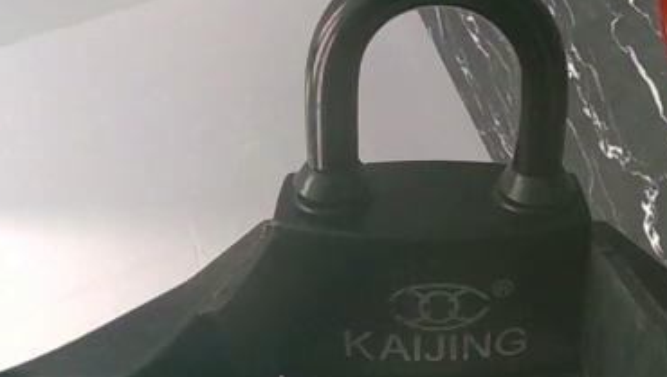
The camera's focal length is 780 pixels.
What is the distance between the camera and the point at 465,249?
A: 6 centimeters
B: 28 centimeters
C: 3 centimeters
D: 13 centimeters
D
how far apart the point at 372,134 and the point at 24,55
A: 26 centimeters
B: 17 centimeters
C: 40 centimeters
C
Between the point at 498,257 and the point at 24,55, what's closest to the camera?
A: the point at 24,55
B: the point at 498,257
B
How far off is the point at 175,130 from whoever took this picture?
A: 89 centimeters
B: 351 centimeters
C: 177 centimeters
A
I want to know how far the point at 372,134 is from the camera.
A: 90 centimeters
B: 191 centimeters
A
Which one is deeper in the image, the point at 612,354 or the point at 47,257?
A: the point at 47,257
B: the point at 612,354
A
need distance the point at 465,249 to the point at 47,257
A: 79 centimeters
B: 128 centimeters
A
